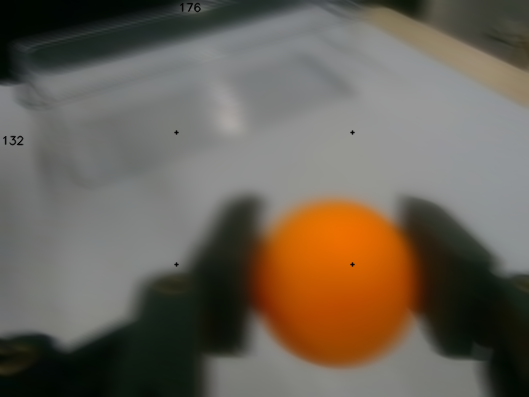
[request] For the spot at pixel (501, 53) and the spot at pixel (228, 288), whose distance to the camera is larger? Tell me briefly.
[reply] I think the spot at pixel (501, 53).
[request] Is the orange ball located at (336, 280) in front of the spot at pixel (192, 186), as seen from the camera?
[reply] Yes
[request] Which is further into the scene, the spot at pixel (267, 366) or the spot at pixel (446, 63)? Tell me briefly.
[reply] The spot at pixel (446, 63) is more distant.
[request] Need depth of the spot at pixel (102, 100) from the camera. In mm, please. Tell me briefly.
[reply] Maybe 243 mm.
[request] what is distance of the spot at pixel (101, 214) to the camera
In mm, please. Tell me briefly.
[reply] It's 260 mm away.
